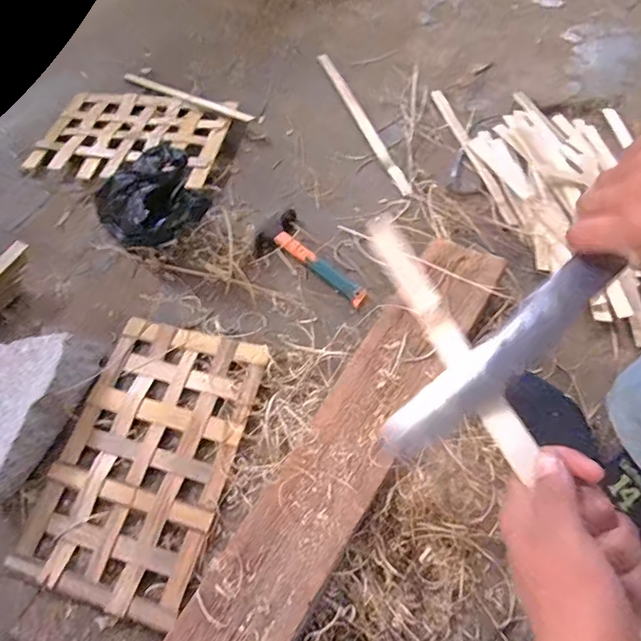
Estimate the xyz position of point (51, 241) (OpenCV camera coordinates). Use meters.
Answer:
(-0.451, -0.132, 0.778)

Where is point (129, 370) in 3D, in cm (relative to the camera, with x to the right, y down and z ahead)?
(-27.4, 7.1, 66.6)

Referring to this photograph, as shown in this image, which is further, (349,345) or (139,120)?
(139,120)

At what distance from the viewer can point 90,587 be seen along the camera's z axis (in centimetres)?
54.1

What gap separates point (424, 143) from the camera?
844mm

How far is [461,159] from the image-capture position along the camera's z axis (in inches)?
32.32

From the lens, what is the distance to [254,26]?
1.06 meters

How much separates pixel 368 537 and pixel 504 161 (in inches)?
25.52

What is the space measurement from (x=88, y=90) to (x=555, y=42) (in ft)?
3.22

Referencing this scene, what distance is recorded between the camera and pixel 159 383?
655mm

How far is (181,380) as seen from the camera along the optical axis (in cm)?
65.3

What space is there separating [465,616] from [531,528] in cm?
34.8

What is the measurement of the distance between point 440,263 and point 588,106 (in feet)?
1.77

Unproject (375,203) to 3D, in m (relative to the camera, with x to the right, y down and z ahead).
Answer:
(0.093, -0.198, 0.785)

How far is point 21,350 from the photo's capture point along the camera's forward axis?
24.67 inches

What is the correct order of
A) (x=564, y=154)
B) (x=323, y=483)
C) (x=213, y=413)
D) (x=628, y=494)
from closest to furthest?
(x=628, y=494) → (x=323, y=483) → (x=213, y=413) → (x=564, y=154)

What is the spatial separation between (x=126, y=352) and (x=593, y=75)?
1.01 m

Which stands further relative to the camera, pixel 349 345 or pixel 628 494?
pixel 349 345

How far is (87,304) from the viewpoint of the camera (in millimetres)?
731

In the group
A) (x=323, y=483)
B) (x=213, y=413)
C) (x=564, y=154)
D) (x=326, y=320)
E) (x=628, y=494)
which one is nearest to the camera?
(x=628, y=494)

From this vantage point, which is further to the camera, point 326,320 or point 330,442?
point 326,320

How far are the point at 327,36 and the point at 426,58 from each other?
21.5 cm

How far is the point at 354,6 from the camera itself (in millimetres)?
1078
